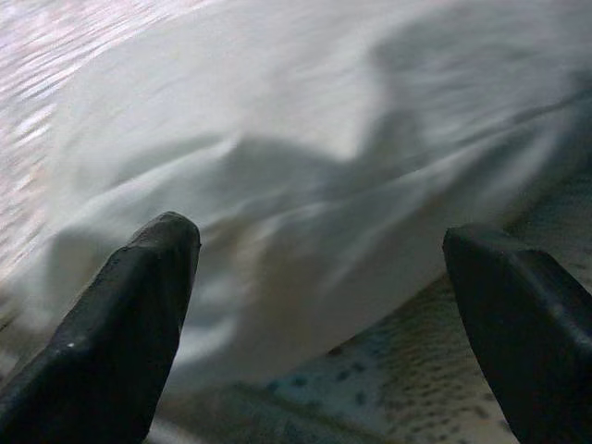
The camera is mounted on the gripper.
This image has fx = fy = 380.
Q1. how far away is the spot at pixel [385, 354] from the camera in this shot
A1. approx. 0.256m

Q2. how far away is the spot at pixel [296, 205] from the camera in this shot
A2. approx. 0.134m

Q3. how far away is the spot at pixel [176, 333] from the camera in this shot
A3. approx. 0.083m

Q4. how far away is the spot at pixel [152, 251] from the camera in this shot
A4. approx. 0.072m

